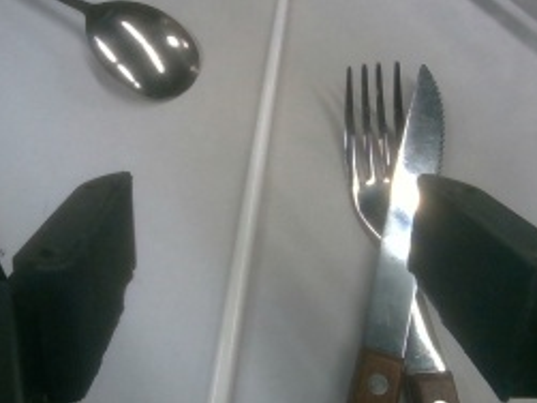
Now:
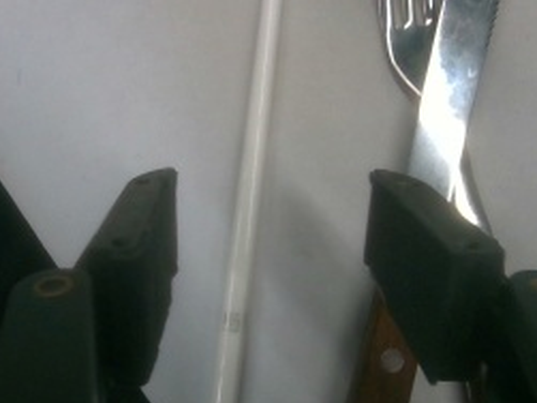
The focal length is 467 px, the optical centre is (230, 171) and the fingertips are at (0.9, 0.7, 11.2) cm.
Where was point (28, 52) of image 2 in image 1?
[56, 188]
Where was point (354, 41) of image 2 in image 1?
[325, 193]
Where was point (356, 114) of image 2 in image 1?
[327, 253]
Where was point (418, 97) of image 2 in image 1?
[379, 240]
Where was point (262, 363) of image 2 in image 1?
out of view
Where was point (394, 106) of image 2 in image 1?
[360, 247]
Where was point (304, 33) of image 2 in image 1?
[285, 184]
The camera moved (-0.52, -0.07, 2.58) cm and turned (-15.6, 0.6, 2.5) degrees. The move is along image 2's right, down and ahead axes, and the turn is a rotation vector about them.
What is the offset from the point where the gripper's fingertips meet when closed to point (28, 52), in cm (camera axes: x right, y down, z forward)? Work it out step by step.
Same point in image 1: (56, 188)
Lens distortion: small
Without the rotation = (56, 188) rotated by (15.6, -0.6, -2.5) degrees = (44, 67)
Parallax in x = 44 − 28 = 16 px
Pixels from centre = 44 − 230 = -186 px
Depth = (focal length × move right − pixels from centre × move ahead) ÷ parallax = (467 × (-0.52) − (-186) × 2.58) ÷ 16 = (-242.84 − (-479.88)) ÷ 16 = 237.04 ÷ 16 = 14.8 cm
Right of the camera = (x − centre x) × depth ÷ focal length = (28 − 230) × 14.8 ÷ 467 = -6.4 cm
Down from the camera = (y − centre y) × depth ÷ focal length = (52 − 171) × 14.8 ÷ 467 = -3.8 cm
Offset = (right, down, depth) − fingertips = (-6.4, -3.8, 14.8) − (0.9, 0.7, 11.2) = (-7.3, -4.5, 3.6) cm
Is that point where the fingertips would close? no
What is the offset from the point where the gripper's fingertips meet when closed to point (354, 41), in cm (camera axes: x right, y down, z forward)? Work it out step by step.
Same point in image 1: (325, 193)
Lens distortion: small
Without the rotation = (325, 193) rotated by (15.6, -0.6, -2.5) degrees = (320, 60)
Parallax in x = 320 − 354 = -34 px
Pixels from centre = 320 − 230 = 90 px
Depth = (focal length × move right − pixels from centre × move ahead) ÷ parallax = (467 × (-0.52) − 90 × 2.58) ÷ (-34) = (-242.84 − 232.2) ÷ (-34) = -475.04 ÷ (-34) = 14.0 cm
Right of the camera = (x − centre x) × depth ÷ focal length = (354 − 230) × 14.0 ÷ 467 = 3.7 cm
Down from the camera = (y − centre y) × depth ÷ focal length = (41 − 171) × 14.0 ÷ 467 = -3.9 cm
Offset = (right, down, depth) − fingertips = (3.7, -3.9, 14.0) − (0.9, 0.7, 11.2) = (2.8, -4.6, 2.8) cm
Is that point where the fingertips would close? no
